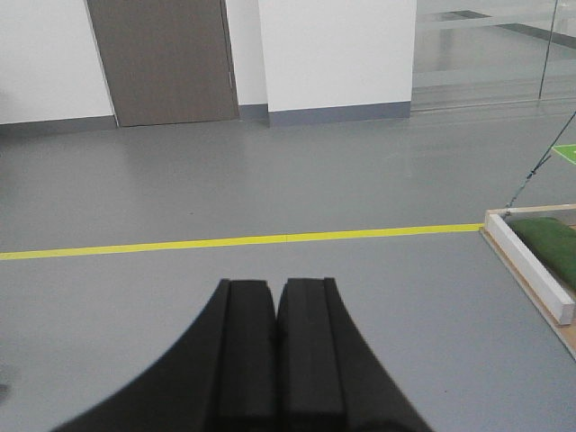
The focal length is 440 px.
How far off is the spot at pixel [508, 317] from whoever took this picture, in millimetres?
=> 1275 millimetres
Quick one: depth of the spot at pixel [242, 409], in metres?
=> 0.087 metres
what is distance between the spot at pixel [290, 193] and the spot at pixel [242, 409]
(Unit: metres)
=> 1.997 metres
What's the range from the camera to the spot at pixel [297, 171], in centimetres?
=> 229.6 centimetres
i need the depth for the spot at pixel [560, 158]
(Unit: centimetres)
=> 216.4 centimetres
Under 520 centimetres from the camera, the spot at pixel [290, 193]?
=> yes
